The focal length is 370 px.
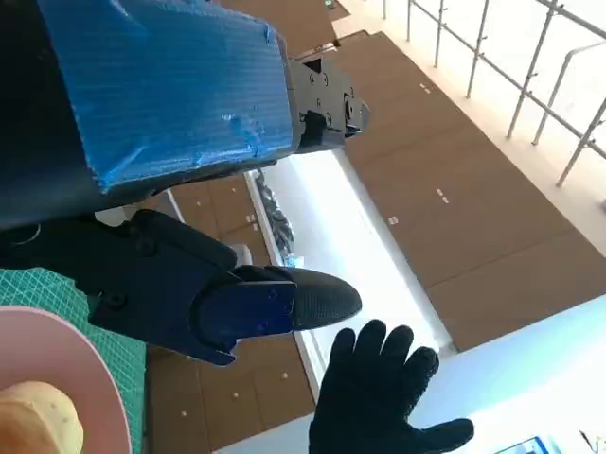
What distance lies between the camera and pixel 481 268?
186.5 centimetres

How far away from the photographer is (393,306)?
6.905 ft

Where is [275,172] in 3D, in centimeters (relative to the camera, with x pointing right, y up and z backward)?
(-22.8, 47.9, -314.8)

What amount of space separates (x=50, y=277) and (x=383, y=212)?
1.956 meters

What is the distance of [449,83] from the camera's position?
3.216 metres

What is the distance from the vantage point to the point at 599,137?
2248mm

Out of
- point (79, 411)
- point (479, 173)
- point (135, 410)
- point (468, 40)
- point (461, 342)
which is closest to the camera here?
point (79, 411)

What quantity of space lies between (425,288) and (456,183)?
28.14 inches

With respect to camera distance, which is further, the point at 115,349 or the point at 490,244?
the point at 490,244

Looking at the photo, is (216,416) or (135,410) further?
(216,416)

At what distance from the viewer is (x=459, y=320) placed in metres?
1.754

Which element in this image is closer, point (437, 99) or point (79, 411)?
point (79, 411)

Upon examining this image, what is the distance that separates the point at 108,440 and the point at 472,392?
925 mm

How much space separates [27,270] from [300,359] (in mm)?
1593

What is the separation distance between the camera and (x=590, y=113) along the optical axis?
7.353 ft

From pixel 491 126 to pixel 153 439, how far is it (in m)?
3.023

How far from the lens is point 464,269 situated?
6.192 feet

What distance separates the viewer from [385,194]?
2.287m

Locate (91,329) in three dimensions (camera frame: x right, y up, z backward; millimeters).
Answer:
(-269, -128, -470)

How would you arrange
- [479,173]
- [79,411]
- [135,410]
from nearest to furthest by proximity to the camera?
1. [79,411]
2. [135,410]
3. [479,173]

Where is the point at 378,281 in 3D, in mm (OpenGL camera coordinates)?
(463, -318, -2258)

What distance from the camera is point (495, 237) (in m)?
1.936

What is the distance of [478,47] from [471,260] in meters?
1.943
